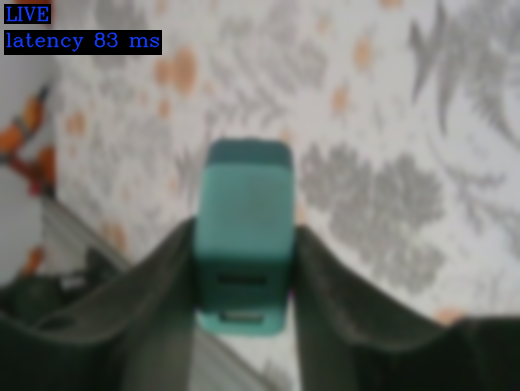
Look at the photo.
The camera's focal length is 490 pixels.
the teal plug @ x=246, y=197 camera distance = 0.134 m
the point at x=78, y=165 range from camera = 0.721 m
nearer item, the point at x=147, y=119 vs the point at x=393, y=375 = The point at x=393, y=375
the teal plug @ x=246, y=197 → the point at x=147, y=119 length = 0.443 m
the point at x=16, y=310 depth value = 0.554 m
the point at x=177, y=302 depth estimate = 0.089 m
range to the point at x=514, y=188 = 0.265 m
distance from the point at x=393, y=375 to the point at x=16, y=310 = 0.591 m
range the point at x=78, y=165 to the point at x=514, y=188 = 0.611 m
